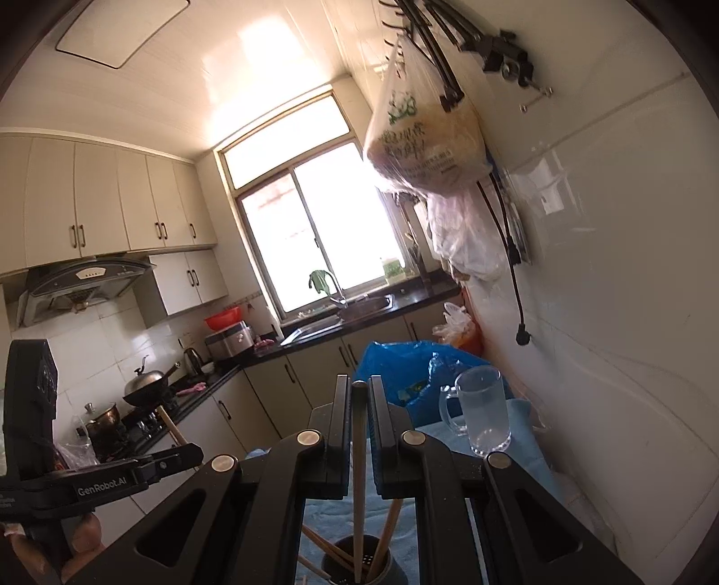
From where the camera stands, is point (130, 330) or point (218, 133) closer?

Point (130, 330), I think.

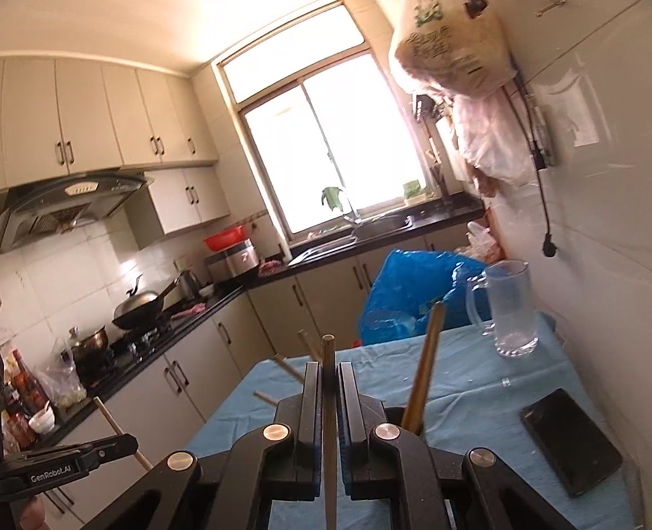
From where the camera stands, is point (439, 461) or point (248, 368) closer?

Point (439, 461), I think.

